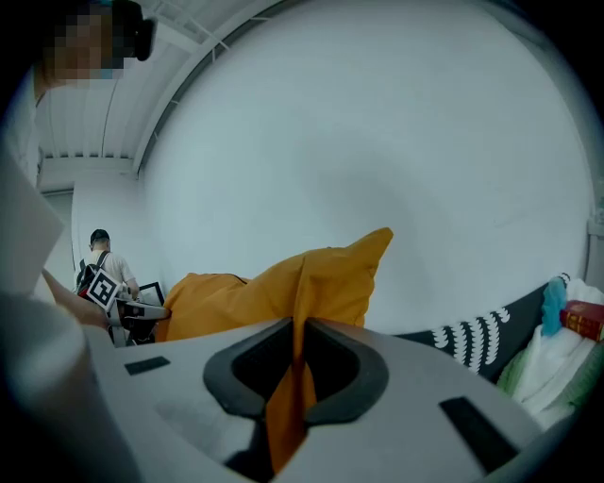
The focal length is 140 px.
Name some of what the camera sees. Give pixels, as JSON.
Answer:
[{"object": "pillow", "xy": [283, 292]}]

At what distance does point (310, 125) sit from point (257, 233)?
0.434 m

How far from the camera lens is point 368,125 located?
32.6 cm

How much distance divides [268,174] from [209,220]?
0.427m

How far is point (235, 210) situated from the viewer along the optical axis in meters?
0.578

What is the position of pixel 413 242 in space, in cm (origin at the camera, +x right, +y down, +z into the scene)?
(30.0, -0.2, 33.0)

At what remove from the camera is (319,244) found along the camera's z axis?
1.472 ft

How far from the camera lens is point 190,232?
30.14 inches

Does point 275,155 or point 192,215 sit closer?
point 275,155

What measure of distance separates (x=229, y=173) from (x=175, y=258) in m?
0.901

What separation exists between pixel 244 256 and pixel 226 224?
0.179m

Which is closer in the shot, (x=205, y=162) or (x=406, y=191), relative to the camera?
(x=406, y=191)

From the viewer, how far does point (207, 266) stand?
72.7cm

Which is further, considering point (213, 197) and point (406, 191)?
point (213, 197)

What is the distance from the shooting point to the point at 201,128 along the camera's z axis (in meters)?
0.636

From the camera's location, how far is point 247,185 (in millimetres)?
535

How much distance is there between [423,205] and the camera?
1.004ft

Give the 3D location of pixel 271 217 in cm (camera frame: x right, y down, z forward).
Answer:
(-11.5, -9.6, 50.9)
